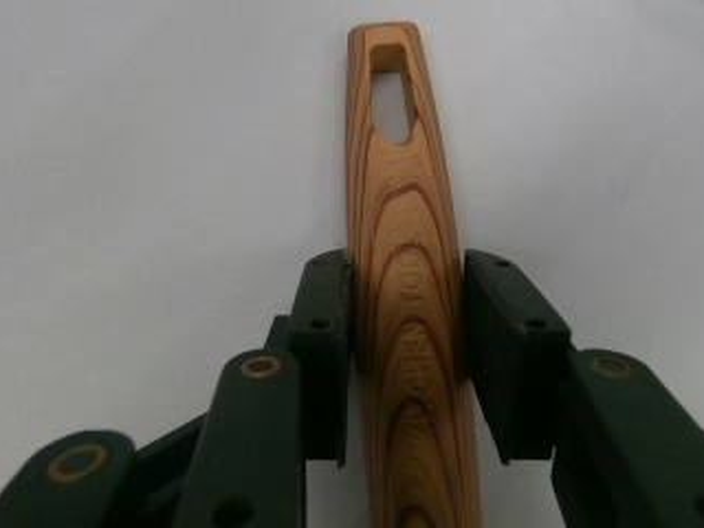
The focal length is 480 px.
1. Is there a wooden handle in this image?
yes
2. Need depth of the point at (348, 194) from the camera. I need it in centimetres. Just the number.
9.4
3. Can you tell how far the point at (326, 97) is from the camera, in centimetres? Just the number.
10.8
